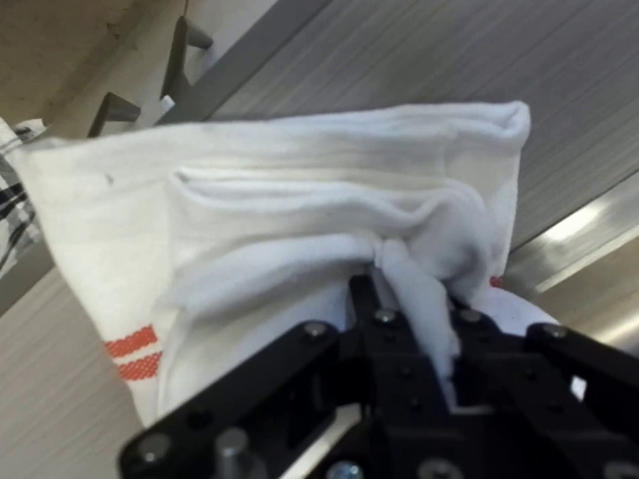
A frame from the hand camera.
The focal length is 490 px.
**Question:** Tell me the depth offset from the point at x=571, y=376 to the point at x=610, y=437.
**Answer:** Around -4 cm.

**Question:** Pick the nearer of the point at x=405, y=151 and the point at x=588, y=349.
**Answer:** The point at x=588, y=349.

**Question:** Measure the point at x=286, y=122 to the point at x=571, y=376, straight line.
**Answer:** Around 10 cm.

